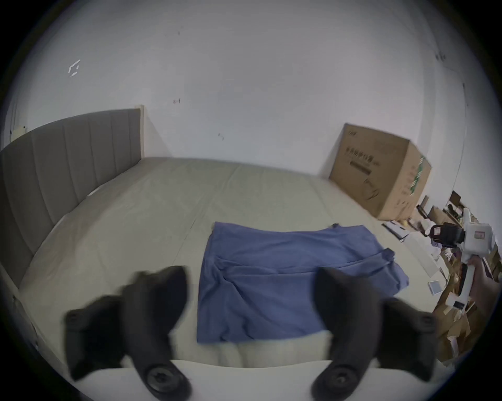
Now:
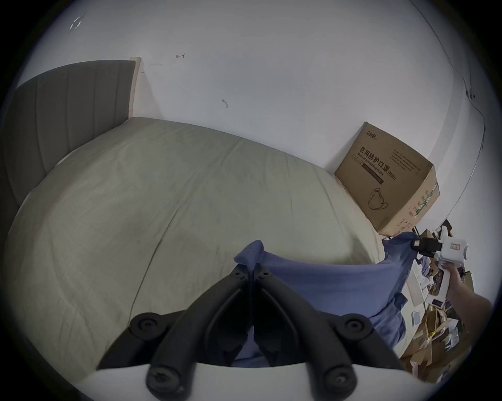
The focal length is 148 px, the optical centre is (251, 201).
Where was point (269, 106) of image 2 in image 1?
[258, 131]
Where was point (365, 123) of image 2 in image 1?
[346, 124]
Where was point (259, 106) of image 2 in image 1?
[249, 133]
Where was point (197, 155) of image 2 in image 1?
[206, 181]
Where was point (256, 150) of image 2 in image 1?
[253, 170]
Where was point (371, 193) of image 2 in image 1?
[363, 185]
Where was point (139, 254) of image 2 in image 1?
[172, 244]
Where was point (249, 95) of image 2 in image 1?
[239, 126]
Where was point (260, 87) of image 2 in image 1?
[247, 117]
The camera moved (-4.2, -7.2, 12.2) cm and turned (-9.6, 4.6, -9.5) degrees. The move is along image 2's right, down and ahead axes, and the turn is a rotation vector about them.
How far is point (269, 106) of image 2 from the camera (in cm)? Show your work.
Match in image 1: (258, 131)
Lens distortion: too large to triangulate
Estimated depth ≈ 72.8 cm
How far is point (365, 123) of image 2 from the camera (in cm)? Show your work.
Match in image 1: (346, 124)
Lens distortion: too large to triangulate
Estimated depth ≈ 77.4 cm
